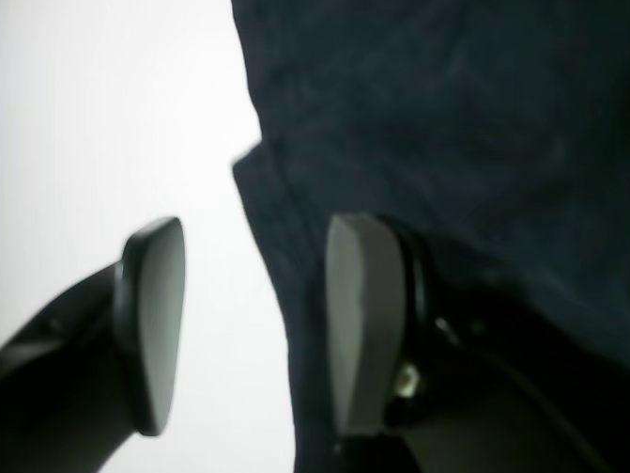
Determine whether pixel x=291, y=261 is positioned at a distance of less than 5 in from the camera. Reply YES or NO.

NO.

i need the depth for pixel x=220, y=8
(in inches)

8.2 in.

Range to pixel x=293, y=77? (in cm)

17.5 cm.

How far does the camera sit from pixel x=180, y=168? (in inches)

8.8 in.

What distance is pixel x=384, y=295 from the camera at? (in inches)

3.3 in.

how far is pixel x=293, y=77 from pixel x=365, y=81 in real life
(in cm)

3.1 cm.

